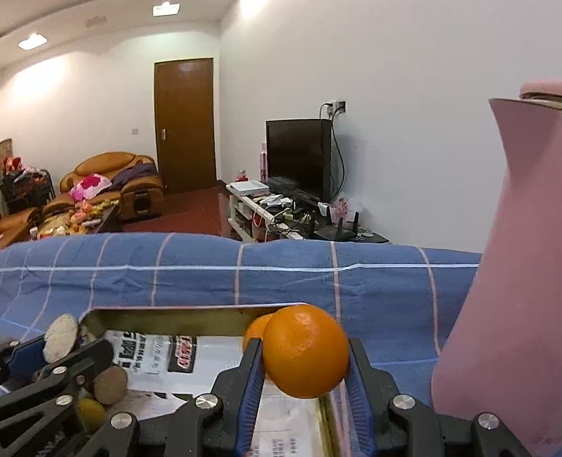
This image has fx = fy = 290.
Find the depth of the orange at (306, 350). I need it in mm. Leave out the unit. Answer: 94
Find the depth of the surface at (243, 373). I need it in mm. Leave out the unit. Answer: 87
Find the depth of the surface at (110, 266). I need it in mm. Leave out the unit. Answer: 285
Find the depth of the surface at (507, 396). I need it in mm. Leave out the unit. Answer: 96
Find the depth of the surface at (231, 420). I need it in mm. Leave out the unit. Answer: 65
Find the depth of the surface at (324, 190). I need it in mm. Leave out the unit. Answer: 1519
